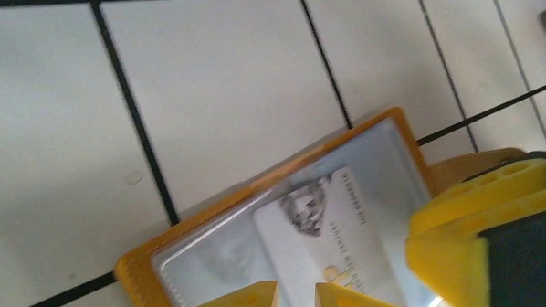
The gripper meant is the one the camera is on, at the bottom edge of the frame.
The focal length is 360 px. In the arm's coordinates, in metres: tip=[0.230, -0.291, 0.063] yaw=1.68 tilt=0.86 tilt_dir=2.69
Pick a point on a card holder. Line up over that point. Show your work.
Card holder: at (183, 258)
Spot straight below the gripper: (227, 286)
Error right in the picture: about -0.017 m
Error up in the picture: about 0.010 m
Picture right, in the arm's axes = (cos(yaw), sin(yaw)) = (cos(1.68), sin(1.68)) = (-0.109, 0.994)
Picture up, in the arm's axes = (-sin(yaw), cos(yaw)) = (-0.994, -0.109)
Move = error right * picture right + error up * picture up = -0.017 * (-0.109, 0.994) + 0.010 * (-0.994, -0.109) = (-0.008, -0.018) m
Target = tip + move = (0.230, -0.291) + (-0.008, -0.018) = (0.222, -0.309) m
Length of the move = sqrt((-0.008)^2 + (-0.018)^2) = 0.01970 m
Already lined up (within 0.02 m)? 0.01970 < 0.02, so yes
